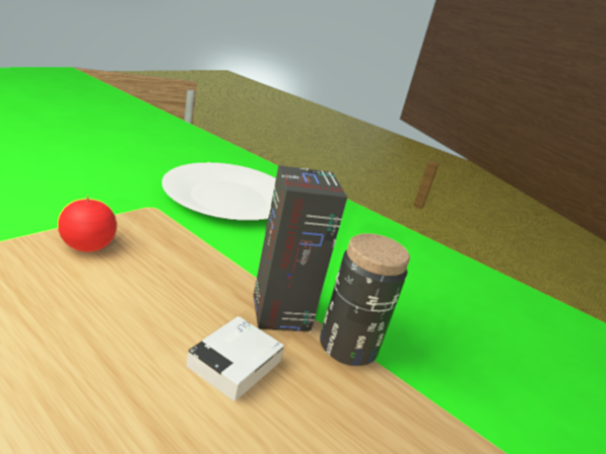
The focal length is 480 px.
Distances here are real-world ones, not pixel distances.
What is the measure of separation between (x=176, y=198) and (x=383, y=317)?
0.450m

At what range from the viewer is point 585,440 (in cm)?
55.0

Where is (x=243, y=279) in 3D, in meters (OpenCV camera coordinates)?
(-0.086, 0.075, 0.685)

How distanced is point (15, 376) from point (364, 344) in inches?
14.26

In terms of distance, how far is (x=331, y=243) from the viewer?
1.812 ft

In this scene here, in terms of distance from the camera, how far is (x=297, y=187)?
1.705 feet

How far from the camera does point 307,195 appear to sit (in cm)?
51.6

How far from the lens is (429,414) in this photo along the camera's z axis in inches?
20.90

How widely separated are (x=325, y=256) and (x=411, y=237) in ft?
1.352

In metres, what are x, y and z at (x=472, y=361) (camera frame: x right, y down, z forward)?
(0.221, 0.176, 0.633)

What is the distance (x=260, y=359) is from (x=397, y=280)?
0.558ft

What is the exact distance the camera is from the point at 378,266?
1.664 ft

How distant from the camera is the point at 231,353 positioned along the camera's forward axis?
1.685ft

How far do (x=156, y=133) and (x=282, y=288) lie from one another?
735 millimetres

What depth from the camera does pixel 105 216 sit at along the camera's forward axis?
0.643 metres

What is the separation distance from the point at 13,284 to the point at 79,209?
0.400 ft

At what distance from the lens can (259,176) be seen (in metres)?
0.998

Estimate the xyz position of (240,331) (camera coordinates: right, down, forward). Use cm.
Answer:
(-7.2, 12.0, 54.6)
